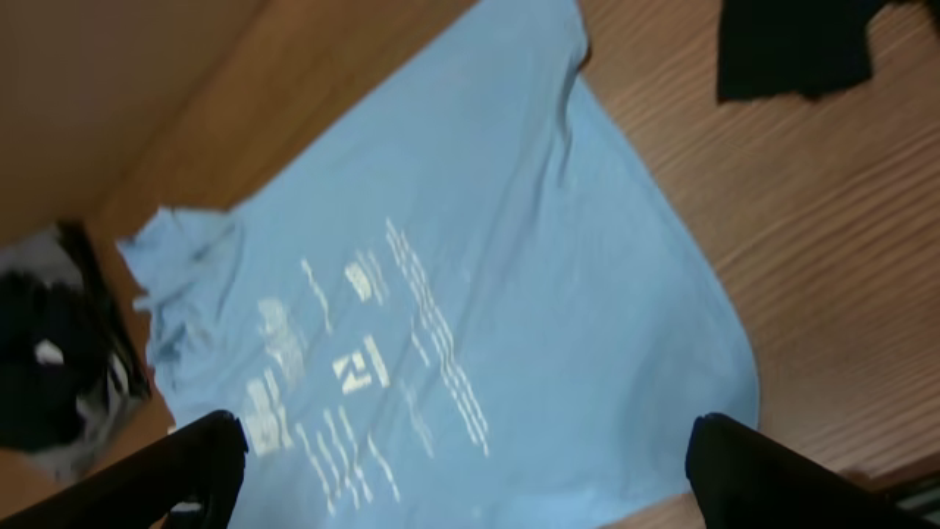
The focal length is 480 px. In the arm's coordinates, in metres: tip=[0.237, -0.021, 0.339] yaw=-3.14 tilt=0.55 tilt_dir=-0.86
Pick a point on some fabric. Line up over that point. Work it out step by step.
Fabric: at (448, 313)
Spot straight below the gripper: (614, 295)
Error right in the image ~ -0.163 m
Error up in the image ~ -0.026 m
Image right, in the arm's axes = (cos(yaw), sin(yaw)) = (cos(-3.14), sin(-3.14)) = (-1.000, -0.002)
Image up, in the arm's axes = (-sin(yaw), cos(yaw)) = (0.002, -1.000)
Move = error right * image right + error up * image up = -0.163 * (-1.000, -0.002) + (-0.026) * (0.002, -1.000) = (0.163, 0.026) m
Target = tip + move = (0.237, -0.021) + (0.163, 0.026) = (0.400, 0.005) m
Distance to move = sqrt(0.163**2 + 0.026**2) = 0.165 m
Already lined up (within 0.02 m)? 0.165 >= 0.02, so no
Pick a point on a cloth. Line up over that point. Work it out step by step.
Cloth: at (790, 43)
Spot straight below the gripper: (614, 295)
Error right in the image ~ 0.129 m
Error up in the image ~ 0.201 m
Image right, in the arm's axes = (cos(yaw), sin(yaw)) = (cos(-3.14), sin(-3.14)) = (-1.000, -0.002)
Image up, in the arm's axes = (-sin(yaw), cos(yaw)) = (0.002, -1.000)
Move = error right * image right + error up * image up = 0.129 * (-1.000, -0.002) + 0.201 * (0.002, -1.000) = (-0.129, -0.201) m
Target = tip + move = (0.237, -0.021) + (-0.129, -0.201) = (0.108, -0.222) m
Distance to move = sqrt((-0.129)**2 + (-0.201)**2) = 0.239 m
Already lined up (within 0.02 m)? 0.239 >= 0.02, so no
